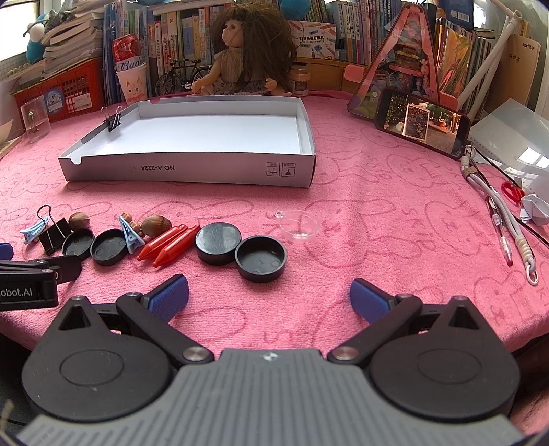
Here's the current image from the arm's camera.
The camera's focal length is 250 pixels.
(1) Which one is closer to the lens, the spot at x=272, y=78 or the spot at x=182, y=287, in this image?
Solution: spot at x=182, y=287
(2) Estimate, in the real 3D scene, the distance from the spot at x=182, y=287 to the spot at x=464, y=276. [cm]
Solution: 20.7
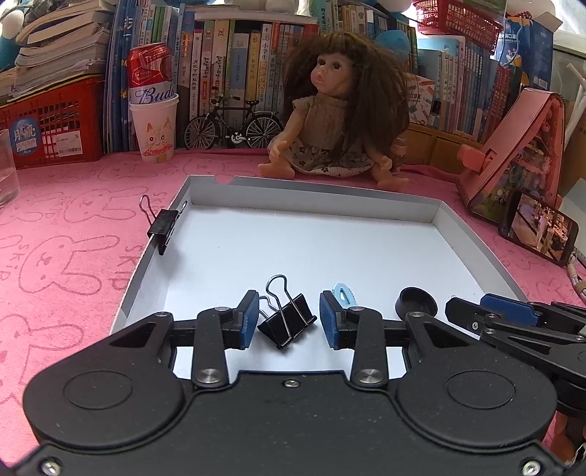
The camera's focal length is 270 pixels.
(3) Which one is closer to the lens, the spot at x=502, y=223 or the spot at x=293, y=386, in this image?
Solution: spot at x=293, y=386
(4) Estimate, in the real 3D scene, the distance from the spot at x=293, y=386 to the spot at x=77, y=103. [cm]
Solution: 49.9
